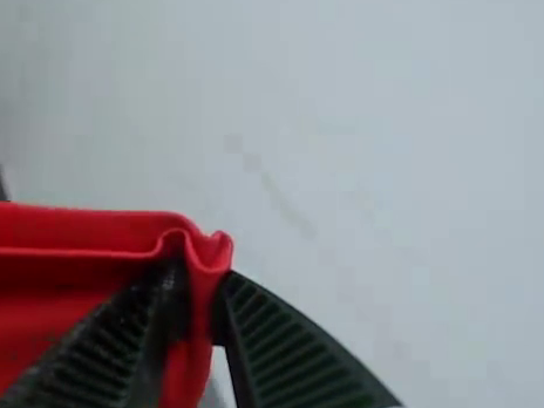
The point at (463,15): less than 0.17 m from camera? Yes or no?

No

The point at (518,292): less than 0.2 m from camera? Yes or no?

No

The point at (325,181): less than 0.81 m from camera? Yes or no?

Yes

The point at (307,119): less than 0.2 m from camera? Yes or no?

No

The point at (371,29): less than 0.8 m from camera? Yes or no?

Yes

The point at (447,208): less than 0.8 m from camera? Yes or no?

Yes

